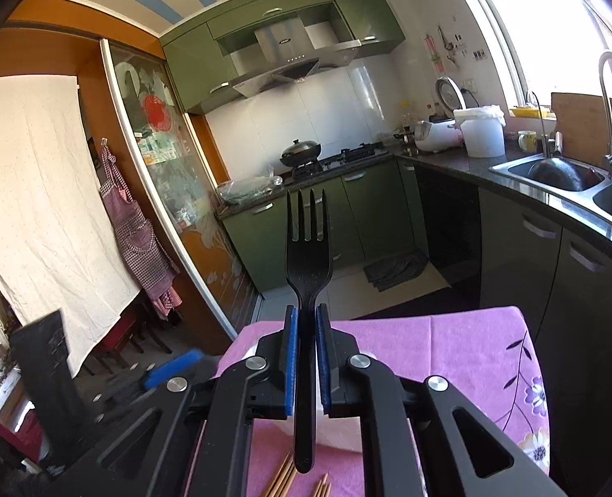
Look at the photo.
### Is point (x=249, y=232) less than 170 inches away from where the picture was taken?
Yes.

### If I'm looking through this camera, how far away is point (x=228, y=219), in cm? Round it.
169 centimeters.

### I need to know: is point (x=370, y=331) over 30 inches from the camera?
No.

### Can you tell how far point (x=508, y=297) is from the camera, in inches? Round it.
27 inches.

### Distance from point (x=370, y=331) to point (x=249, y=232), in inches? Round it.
56 inches.

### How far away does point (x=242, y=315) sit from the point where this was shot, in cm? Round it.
162 centimeters.

